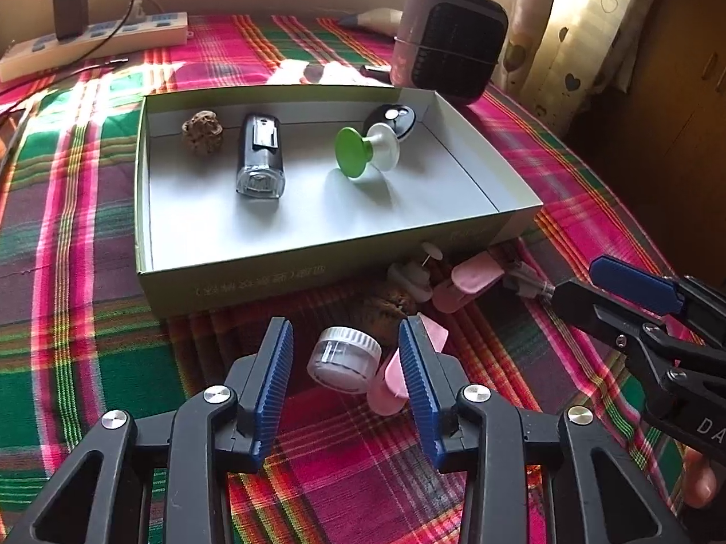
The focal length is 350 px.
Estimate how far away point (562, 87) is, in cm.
76.5
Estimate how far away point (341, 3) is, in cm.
52.9
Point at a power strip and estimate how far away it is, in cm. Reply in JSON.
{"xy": [94, 45], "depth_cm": 27.9}
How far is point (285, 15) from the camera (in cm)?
50.6
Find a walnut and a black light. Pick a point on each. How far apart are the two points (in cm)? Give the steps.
Walnut: at (201, 129), depth ≈ 19.5 cm
Black light: at (260, 162), depth ≈ 19.1 cm
Offset across the image ≈ 4.6 cm
Depth offset = 19.5 - 19.1 = 0.4 cm
Total distance = √(offset across the image² + depth offset²) = √(4.6² + 0.4²) = 4.6 cm
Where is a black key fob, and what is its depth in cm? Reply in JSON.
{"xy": [397, 116], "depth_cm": 25.9}
